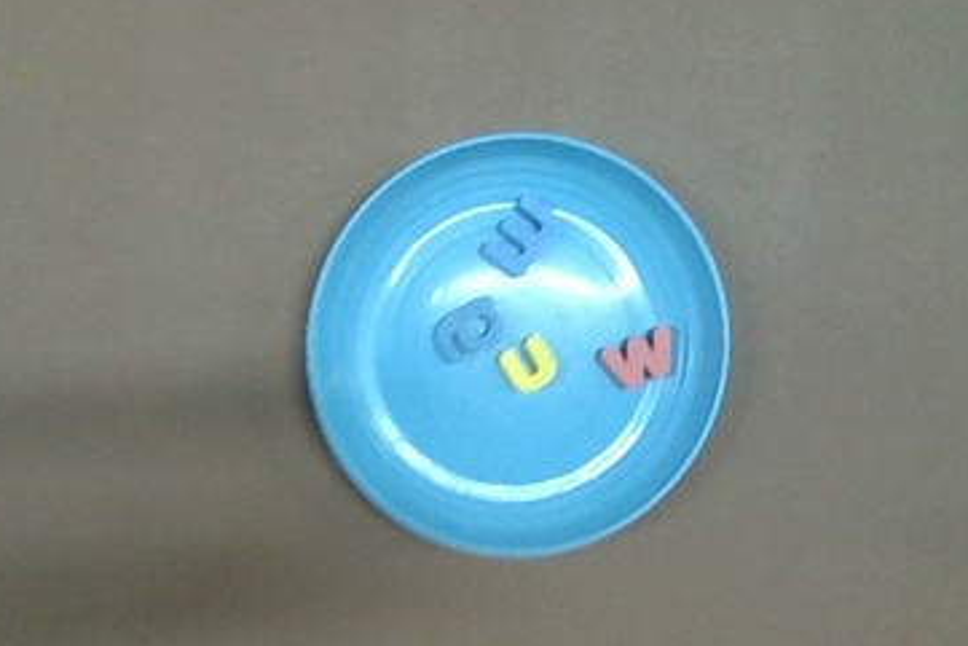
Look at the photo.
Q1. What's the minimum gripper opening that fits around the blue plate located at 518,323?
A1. Approx. 7.8 in.

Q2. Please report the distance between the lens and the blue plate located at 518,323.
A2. Approx. 19.7 in.

